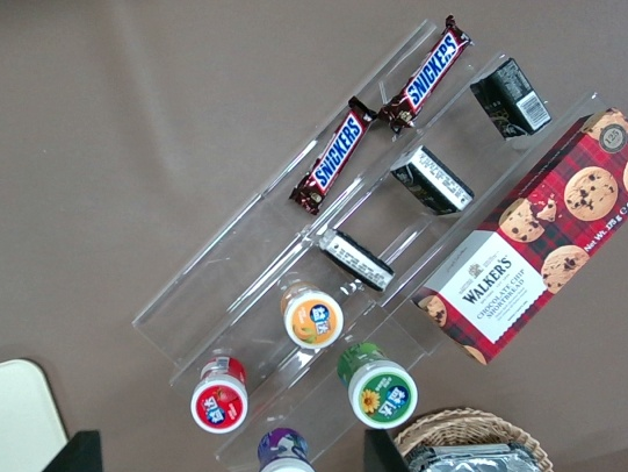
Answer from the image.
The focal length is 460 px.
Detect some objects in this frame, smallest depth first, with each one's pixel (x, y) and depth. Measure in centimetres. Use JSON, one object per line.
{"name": "small jar with lid", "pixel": [382, 393], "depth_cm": 38.6}
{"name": "small jar with lid", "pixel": [312, 319], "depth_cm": 39.9}
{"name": "small jar with lid", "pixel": [219, 400], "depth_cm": 41.3}
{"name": "chocolate candy bar", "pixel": [426, 177], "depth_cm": 43.5}
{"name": "chocolate candy bar", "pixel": [355, 259], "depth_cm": 45.0}
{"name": "chocolate candy bar", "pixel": [401, 112], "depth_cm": 50.8}
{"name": "chocolate candy bar", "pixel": [314, 187], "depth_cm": 51.0}
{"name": "clear plastic organizer tray", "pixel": [211, 294], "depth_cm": 58.0}

